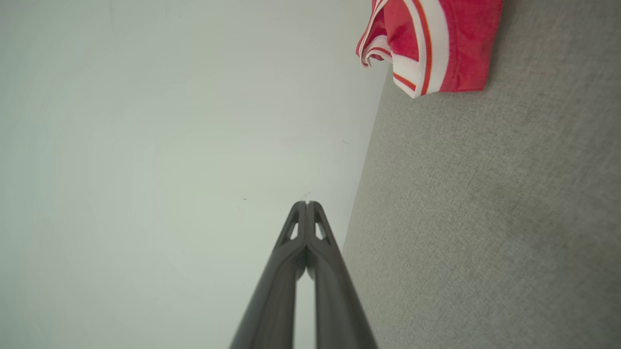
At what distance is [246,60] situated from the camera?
1.522ft

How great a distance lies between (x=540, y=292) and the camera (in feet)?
0.387

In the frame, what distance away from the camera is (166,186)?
0.540 metres

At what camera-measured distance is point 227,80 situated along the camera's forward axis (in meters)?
0.474

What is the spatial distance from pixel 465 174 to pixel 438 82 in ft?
0.259

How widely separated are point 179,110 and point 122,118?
0.385ft

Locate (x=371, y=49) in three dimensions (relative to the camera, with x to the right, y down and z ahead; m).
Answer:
(0.057, -0.116, 0.217)

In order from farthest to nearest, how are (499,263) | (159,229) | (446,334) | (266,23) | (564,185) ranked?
(159,229), (266,23), (446,334), (499,263), (564,185)

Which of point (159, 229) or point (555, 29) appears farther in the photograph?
point (159, 229)

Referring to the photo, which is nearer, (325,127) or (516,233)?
(516,233)

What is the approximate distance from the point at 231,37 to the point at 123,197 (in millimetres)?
429

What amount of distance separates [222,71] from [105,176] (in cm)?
35.4

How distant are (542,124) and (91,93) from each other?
2.173 ft

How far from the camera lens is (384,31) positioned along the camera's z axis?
7.99 inches

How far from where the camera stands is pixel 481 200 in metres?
0.161

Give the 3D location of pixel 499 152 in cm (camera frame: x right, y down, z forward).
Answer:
(12.0, -1.4, 14.7)

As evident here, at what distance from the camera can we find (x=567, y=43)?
10.9 cm

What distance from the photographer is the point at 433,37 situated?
129 millimetres

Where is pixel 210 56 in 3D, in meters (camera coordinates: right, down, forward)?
(-0.191, -0.228, 0.454)

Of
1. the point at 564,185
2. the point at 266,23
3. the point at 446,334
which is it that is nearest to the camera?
the point at 564,185

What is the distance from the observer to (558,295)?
10.9cm

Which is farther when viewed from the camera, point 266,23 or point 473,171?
point 266,23

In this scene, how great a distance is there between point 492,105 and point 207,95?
1.563 feet
